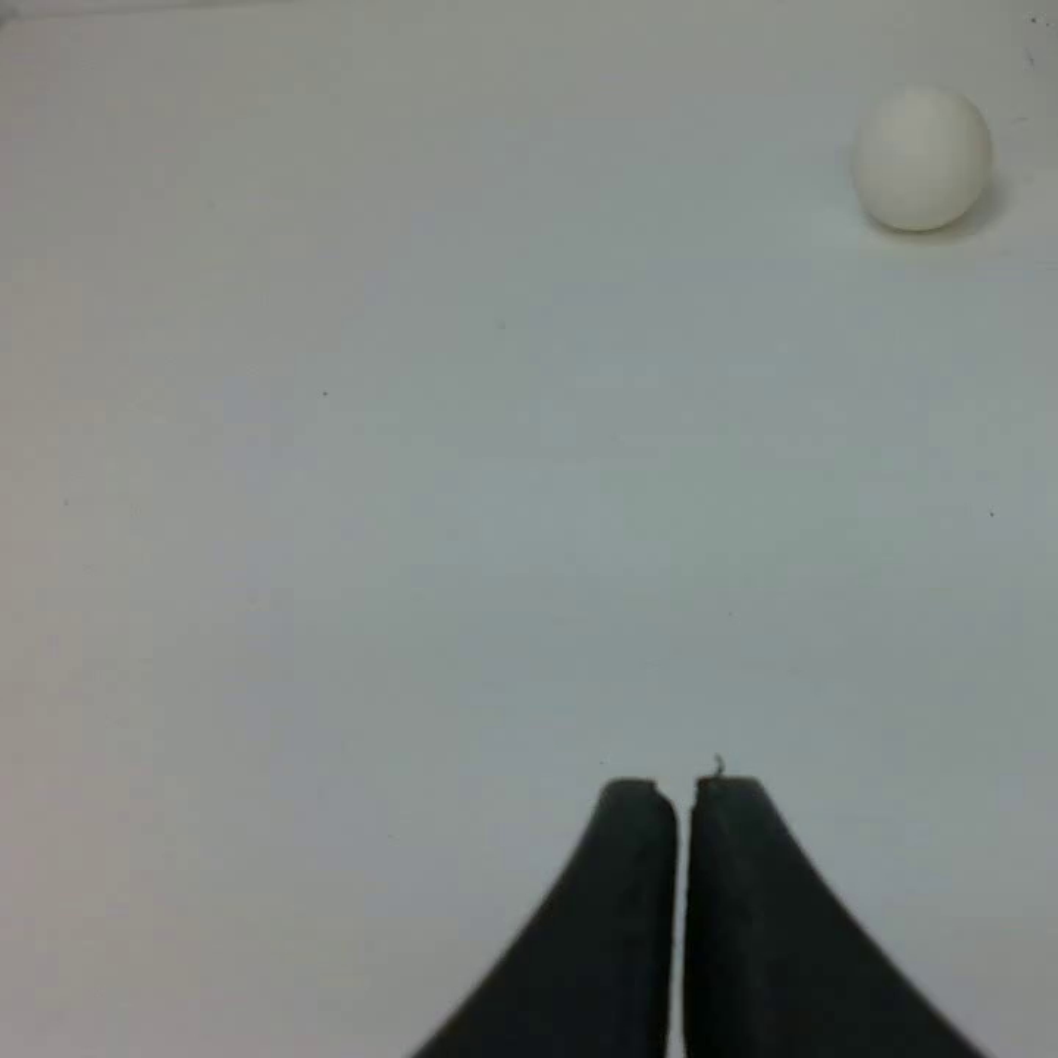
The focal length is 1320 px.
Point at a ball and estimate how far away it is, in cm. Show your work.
Position in the image: (923, 141)
Opposite edges: (922, 87), (922, 229)
Size in the image = 229 - 87 = 142 px
Physical size ≈ 3.8 cm
Distance = focal length * physical size / size in the image = 1320 * 3.8 / 142 = 35.3 cm
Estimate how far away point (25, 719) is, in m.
0.27
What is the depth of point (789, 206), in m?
0.40
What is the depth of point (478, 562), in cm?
29.6
